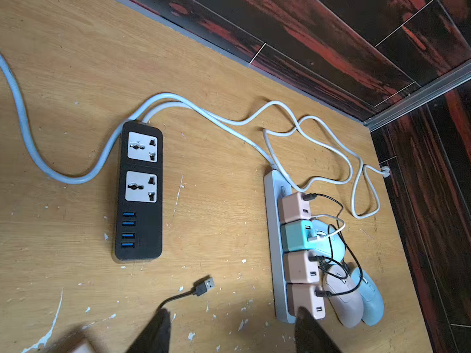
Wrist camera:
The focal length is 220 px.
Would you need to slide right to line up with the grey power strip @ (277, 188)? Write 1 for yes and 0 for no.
1
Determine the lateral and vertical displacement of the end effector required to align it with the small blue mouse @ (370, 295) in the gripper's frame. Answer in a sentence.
Move the gripper 272 millimeters to the right and 261 millimeters down.
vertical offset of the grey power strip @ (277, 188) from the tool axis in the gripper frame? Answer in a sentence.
In the gripper's frame, the vertical correction needed to align with the grey power strip @ (277, 188) is 74 millimeters down.
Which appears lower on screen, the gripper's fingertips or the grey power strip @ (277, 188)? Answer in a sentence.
The gripper's fingertips are lower in the picture.
